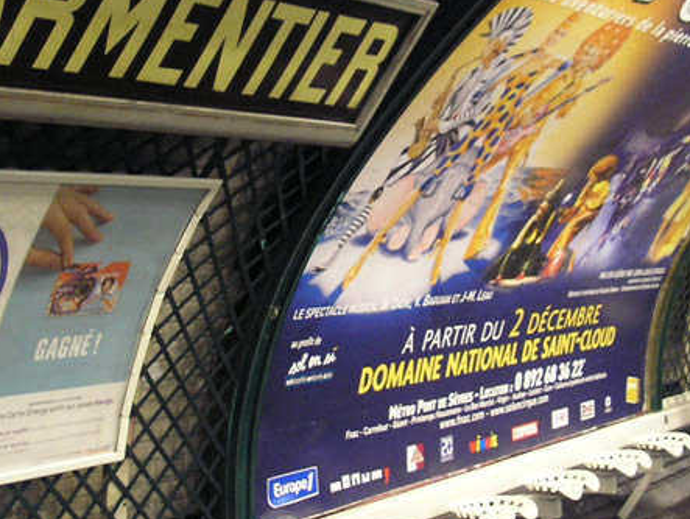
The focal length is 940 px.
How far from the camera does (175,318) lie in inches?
116

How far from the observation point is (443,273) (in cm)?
381

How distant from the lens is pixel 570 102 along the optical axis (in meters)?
3.80

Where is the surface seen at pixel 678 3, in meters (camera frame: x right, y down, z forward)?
(1.31, -1.00, 3.65)

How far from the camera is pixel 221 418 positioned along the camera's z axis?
3121 millimetres

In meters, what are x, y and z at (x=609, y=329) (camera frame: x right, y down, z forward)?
(1.43, 0.37, 5.14)

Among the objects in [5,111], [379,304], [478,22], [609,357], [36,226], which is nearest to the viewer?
[5,111]

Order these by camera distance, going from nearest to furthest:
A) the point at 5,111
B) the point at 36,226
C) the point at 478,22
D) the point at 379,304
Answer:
the point at 5,111, the point at 36,226, the point at 478,22, the point at 379,304

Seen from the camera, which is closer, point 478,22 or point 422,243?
point 478,22

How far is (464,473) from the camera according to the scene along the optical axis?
4.12 m

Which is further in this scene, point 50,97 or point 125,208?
point 125,208

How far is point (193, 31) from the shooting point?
2157 mm

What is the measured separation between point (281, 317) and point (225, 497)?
602 mm

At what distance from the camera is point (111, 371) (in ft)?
8.80

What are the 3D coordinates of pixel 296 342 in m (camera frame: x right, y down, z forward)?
(-0.16, 0.28, 3.24)

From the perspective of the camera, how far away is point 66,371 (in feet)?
8.49

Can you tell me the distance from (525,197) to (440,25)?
4.27ft

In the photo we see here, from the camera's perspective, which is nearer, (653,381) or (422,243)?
(422,243)

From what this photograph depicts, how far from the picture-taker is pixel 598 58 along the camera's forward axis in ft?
12.1

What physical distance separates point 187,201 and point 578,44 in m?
1.70

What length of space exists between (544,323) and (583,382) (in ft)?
2.04

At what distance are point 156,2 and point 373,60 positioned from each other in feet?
2.35

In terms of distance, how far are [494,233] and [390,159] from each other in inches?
36.7
